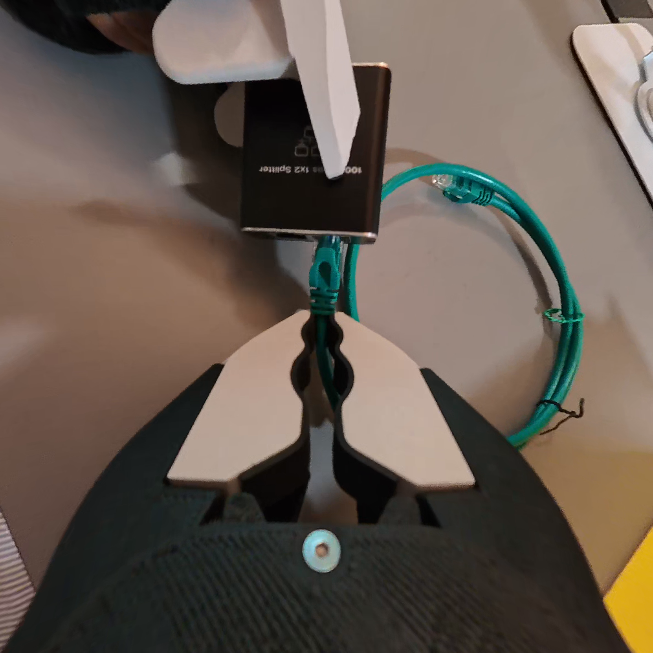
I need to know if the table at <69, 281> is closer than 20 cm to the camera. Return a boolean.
True
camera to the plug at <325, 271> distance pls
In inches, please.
Around 5.0 in
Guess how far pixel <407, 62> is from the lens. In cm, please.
Around 22.0 cm
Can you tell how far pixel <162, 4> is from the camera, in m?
Around 0.102 m
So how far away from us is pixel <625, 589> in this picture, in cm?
Around 17.9 cm
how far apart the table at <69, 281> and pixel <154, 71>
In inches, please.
Around 4.4 in
